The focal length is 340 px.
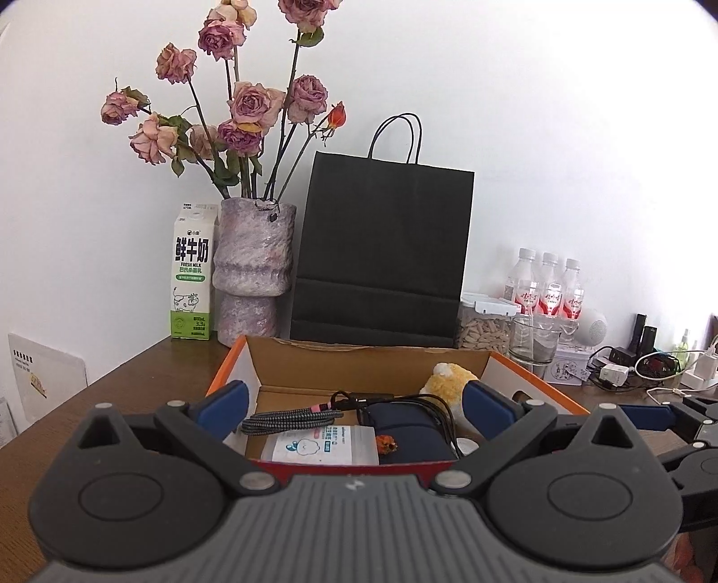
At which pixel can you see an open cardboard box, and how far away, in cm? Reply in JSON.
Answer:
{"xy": [373, 357], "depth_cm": 40.4}

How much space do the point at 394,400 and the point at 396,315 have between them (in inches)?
7.33

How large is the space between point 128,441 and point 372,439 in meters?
0.208

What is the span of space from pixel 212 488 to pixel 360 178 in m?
0.493

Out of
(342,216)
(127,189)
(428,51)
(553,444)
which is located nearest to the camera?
(553,444)

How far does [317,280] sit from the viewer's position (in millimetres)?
504

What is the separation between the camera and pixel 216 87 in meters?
0.545

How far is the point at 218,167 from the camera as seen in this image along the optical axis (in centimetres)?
45.9

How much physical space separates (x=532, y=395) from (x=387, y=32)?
0.707 meters

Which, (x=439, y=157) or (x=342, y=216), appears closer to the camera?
(x=342, y=216)

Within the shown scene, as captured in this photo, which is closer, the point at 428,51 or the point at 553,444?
the point at 553,444

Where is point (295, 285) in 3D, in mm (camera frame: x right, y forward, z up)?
(-91, 503, 22)

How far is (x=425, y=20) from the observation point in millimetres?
521

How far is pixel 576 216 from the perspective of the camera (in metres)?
0.598

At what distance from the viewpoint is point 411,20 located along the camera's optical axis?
522 millimetres

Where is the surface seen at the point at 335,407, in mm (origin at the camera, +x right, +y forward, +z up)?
(-19, 301, -100)

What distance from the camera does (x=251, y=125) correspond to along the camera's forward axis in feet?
1.234

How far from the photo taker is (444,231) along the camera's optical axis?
489 millimetres

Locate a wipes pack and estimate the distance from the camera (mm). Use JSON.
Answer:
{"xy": [323, 444], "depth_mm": 230}

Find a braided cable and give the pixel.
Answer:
(292, 422)
